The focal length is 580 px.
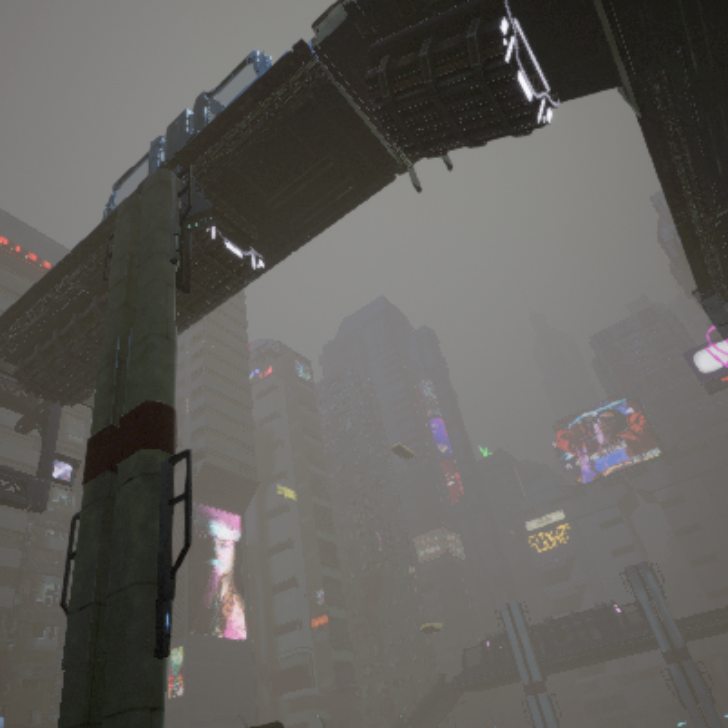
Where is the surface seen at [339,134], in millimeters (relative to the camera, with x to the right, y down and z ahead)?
(-873, -7319, 18557)

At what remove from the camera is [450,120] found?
1600 centimetres

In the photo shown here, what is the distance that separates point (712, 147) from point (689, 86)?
257cm

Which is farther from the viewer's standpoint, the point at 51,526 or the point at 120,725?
the point at 51,526

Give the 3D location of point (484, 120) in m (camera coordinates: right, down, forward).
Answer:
(3.12, -6.50, 15.79)

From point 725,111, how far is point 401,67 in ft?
30.3

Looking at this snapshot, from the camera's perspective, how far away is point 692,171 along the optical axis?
736 inches

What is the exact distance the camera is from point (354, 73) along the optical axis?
1805 cm

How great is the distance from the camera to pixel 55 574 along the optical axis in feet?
155

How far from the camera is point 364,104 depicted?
62.0ft

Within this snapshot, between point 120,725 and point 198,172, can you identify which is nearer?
point 120,725

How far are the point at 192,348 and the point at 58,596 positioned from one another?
36.0 m

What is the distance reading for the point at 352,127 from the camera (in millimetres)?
18447

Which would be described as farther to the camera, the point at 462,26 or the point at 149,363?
the point at 462,26

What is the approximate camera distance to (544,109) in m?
16.1

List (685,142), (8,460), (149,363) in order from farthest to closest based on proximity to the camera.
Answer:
(8,460), (685,142), (149,363)

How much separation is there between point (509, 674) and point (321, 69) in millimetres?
65207

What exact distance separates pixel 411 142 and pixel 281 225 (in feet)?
19.6

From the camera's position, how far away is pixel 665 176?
64.2 ft

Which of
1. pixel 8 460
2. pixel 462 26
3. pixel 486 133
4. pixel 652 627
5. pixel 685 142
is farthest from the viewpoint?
pixel 652 627

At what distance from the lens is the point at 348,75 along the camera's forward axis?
18.0 metres

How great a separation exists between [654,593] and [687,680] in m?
7.55

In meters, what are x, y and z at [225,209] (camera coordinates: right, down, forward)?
(-4.76, -5.23, 19.31)
